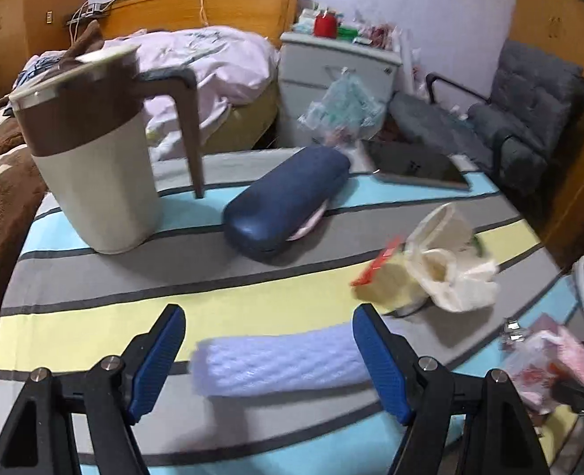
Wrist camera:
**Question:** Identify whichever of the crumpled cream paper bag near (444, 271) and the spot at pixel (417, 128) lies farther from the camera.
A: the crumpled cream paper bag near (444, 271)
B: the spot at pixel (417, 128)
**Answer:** B

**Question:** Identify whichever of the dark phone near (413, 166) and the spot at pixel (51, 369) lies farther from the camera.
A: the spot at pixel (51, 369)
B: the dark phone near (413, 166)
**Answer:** B

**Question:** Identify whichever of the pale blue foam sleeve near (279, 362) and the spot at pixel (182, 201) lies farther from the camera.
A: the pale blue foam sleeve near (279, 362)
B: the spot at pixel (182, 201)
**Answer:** B

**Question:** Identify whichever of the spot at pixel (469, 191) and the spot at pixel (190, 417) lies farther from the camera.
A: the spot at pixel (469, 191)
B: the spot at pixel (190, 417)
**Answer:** A

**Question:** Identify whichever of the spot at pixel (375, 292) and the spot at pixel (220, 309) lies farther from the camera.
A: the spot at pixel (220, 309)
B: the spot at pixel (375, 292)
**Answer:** B

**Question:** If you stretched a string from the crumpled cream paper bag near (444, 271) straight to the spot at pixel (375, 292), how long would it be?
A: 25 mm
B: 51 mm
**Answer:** B

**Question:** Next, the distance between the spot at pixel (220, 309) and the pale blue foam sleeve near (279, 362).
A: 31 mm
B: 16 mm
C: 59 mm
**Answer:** C

